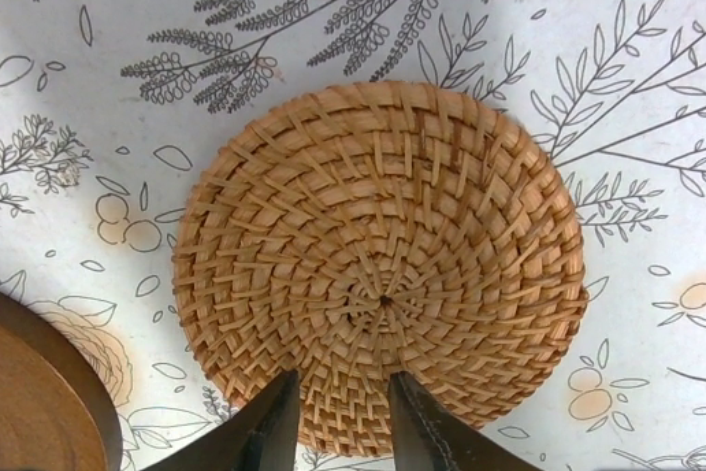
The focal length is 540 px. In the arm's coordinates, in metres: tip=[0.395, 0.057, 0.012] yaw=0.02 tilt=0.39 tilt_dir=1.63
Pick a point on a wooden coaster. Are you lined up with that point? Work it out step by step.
Wooden coaster: at (3, 396)
Going straight down, the gripper lands at: (344, 380)
Gap right in the image ≈ -0.098 m
Gap up in the image ≈ -0.004 m
Image right, in the arm's axes = (cos(yaw), sin(yaw)) = (cos(0.02), sin(0.02)) = (1.000, 0.020)
Image up, in the arm's axes = (-sin(yaw), cos(yaw)) = (-0.020, 1.000)
Move = gap right × image right + gap up × image up = -0.098 × (1.000, 0.020) + (-0.004) × (-0.020, 1.000) = (-0.098, -0.006) m
Target = tip + move = (0.395, 0.057) + (-0.098, -0.006) = (0.297, 0.051) m
Length of the move = √((-0.098)² + (-0.006)²) = 0.098 m
Lined up (within 0.02 m)? 0.098 ≥ 0.02, so no
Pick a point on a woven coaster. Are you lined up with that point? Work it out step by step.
Woven coaster: at (379, 229)
Going straight down, the gripper lands at: (344, 380)
Gap right in the image ≈ 0.009 m
Gap up in the image ≈ 0.044 m
Image right, in the arm's axes = (cos(yaw), sin(yaw)) = (cos(0.02), sin(0.02)) = (1.000, 0.020)
Image up, in the arm's axes = (-sin(yaw), cos(yaw)) = (-0.020, 1.000)
Move = gap right × image right + gap up × image up = 0.009 × (1.000, 0.020) + 0.044 × (-0.020, 1.000) = (0.008, 0.044) m
Target = tip + move = (0.395, 0.057) + (0.008, 0.044) = (0.403, 0.101) m
Length of the move = √(0.008² + 0.044²) = 0.045 m
Lined up (within 0.02 m)? 0.045 ≥ 0.02, so no
